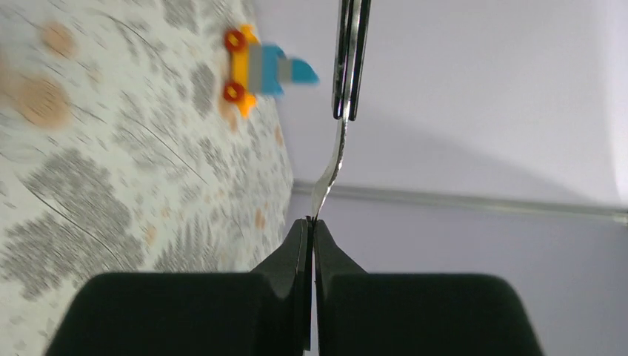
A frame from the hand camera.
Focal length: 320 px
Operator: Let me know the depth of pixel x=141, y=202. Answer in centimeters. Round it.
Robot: Roughly 27 centimeters.
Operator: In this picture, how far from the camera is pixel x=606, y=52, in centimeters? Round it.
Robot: Somewhere near 48 centimeters.
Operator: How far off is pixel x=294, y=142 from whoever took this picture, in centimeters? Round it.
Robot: Somewhere near 80 centimeters.
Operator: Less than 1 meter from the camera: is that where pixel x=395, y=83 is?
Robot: Yes
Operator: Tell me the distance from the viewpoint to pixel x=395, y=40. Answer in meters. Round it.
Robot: 0.51 meters.
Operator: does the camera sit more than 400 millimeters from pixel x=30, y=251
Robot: No
